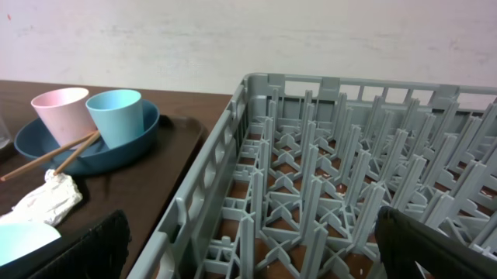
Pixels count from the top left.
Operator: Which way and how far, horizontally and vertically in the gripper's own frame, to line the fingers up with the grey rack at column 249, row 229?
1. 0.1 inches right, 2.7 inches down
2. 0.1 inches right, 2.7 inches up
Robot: 1
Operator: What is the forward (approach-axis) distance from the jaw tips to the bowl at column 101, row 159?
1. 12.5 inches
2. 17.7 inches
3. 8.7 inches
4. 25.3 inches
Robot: 3
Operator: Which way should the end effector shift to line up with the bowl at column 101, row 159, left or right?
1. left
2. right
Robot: 1
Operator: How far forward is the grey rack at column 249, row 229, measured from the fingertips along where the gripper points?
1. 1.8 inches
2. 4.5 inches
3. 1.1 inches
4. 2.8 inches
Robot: 4
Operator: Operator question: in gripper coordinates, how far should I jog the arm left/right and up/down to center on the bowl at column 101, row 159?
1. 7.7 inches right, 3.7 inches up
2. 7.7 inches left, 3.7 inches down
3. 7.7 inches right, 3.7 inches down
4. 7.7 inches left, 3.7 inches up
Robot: 2
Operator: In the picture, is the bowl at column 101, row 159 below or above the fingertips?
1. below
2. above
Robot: 2
